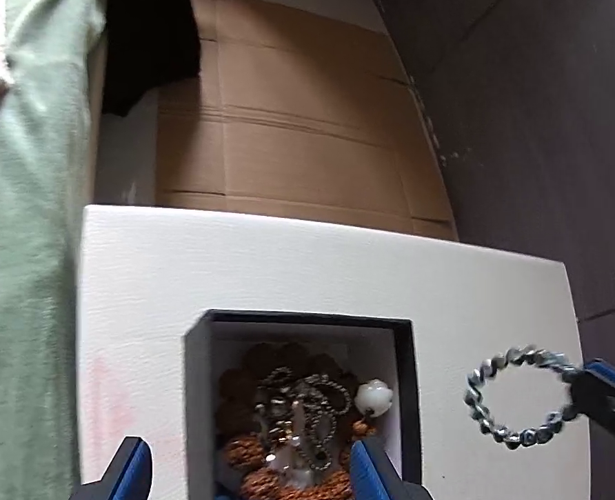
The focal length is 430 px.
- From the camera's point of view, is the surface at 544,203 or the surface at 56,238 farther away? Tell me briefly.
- The surface at 544,203 is further away.
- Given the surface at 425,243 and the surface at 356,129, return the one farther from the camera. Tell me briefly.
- It's the surface at 356,129.
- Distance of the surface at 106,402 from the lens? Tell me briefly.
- Maybe 18 cm.
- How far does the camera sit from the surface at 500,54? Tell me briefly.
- 87 cm, roughly.
